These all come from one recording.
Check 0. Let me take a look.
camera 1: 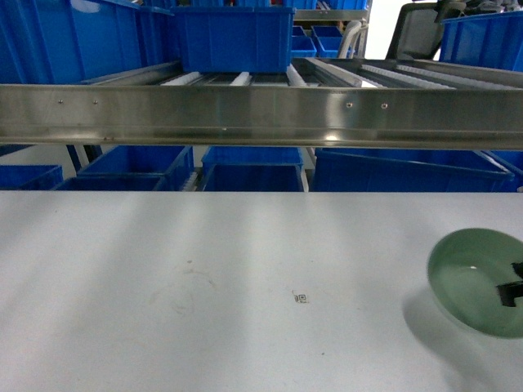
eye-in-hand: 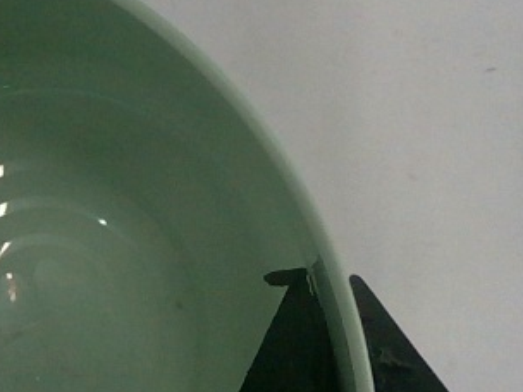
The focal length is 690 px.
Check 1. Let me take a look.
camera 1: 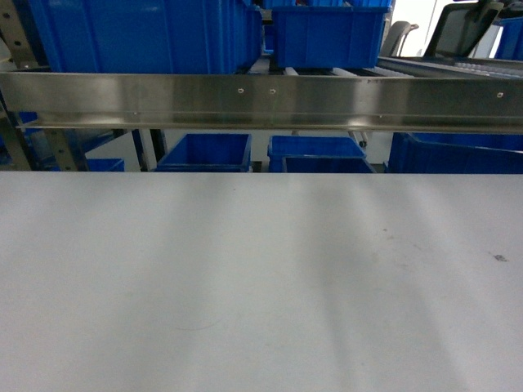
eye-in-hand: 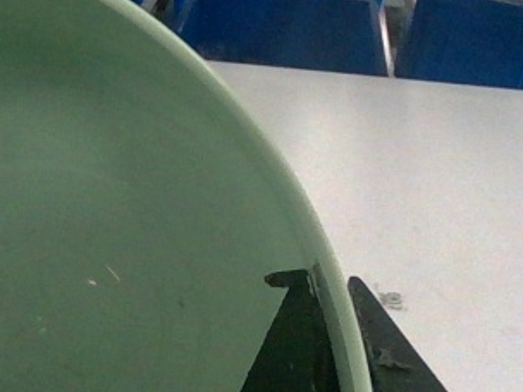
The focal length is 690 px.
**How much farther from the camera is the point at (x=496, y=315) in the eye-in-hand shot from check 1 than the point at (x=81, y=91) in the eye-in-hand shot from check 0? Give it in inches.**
13.3 inches

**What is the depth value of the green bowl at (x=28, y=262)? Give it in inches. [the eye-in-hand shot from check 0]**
Around 4.9 inches

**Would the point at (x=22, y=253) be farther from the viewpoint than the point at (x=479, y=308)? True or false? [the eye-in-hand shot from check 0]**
False

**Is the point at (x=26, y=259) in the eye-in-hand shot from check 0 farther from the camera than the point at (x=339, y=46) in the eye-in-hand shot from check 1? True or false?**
False

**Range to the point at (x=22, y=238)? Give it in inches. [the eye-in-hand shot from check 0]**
Around 5.0 inches

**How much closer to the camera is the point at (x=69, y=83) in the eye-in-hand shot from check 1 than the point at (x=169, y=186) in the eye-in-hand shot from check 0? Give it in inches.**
0.9 inches

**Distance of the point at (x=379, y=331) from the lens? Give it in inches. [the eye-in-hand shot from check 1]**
Around 3.3 inches

